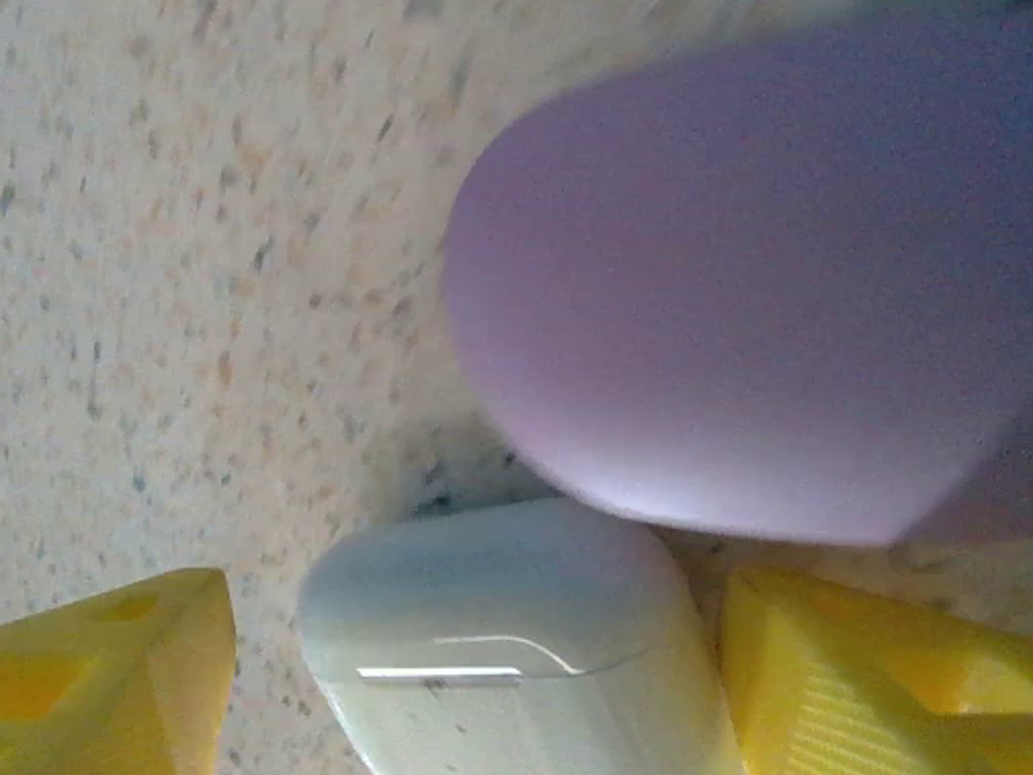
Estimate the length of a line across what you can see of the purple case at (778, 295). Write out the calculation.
True size: about 3.9 cm
Edges: (778, 37), (778, 540)
Apparent size = 540 - 37 = 503 px
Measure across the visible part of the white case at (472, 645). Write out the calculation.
True size: about 5.3 cm
Edges: (302, 645), (708, 645)
Apparent size = 708 - 302 = 406 px
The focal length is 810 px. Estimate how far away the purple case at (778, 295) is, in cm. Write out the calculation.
Distance = focal length * true size / apparent size = 810 * 3.9 / 503 = 6.3 cm
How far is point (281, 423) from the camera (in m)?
0.13
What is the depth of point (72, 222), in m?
0.14
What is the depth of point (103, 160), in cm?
13.4
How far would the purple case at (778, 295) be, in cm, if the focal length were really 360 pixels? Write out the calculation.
Distance = focal length * true size / apparent size = 360 * 3.9 / 503 = 2.8 cm
